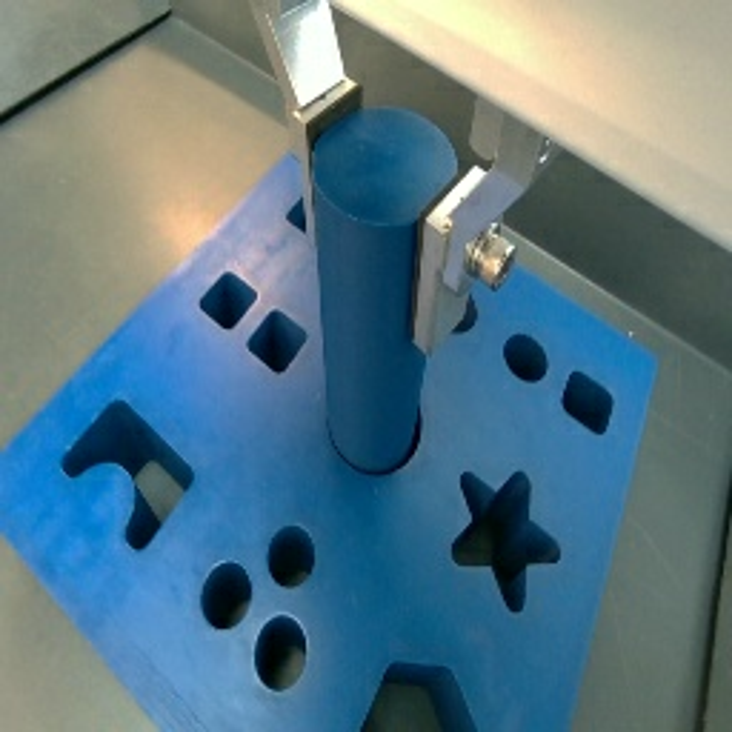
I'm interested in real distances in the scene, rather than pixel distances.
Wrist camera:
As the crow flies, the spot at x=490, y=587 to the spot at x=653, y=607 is 11.6 cm.
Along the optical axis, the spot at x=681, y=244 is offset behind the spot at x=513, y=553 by 6.5 cm.
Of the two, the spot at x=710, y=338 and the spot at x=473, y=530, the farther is the spot at x=710, y=338.
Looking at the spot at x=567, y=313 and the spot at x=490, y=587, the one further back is the spot at x=567, y=313.
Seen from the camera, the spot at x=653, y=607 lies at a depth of 22.7 cm.
